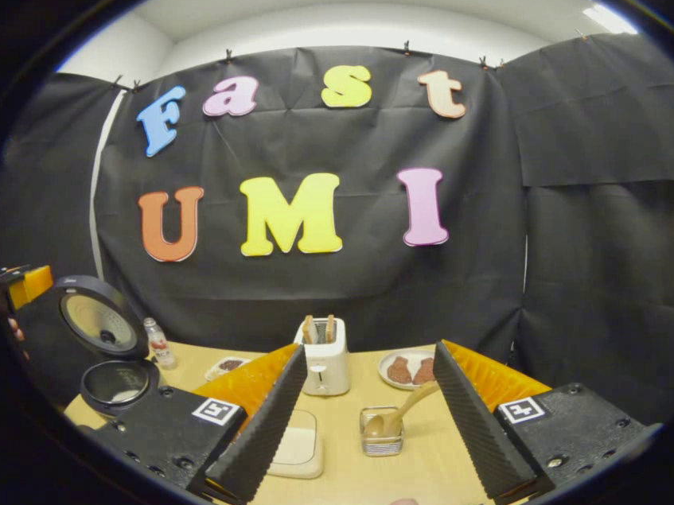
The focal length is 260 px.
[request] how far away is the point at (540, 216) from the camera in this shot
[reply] 0.795 m.
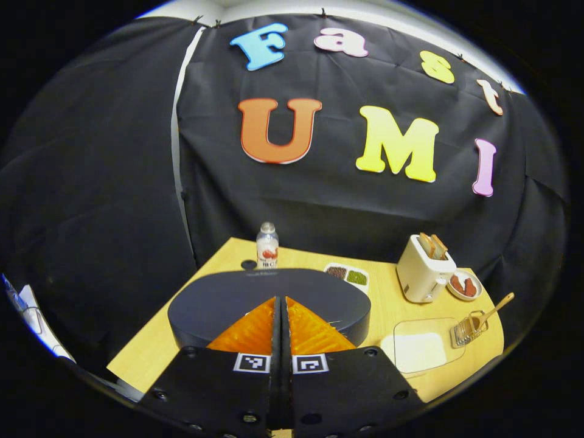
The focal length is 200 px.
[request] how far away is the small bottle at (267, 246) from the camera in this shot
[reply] 0.507 m.
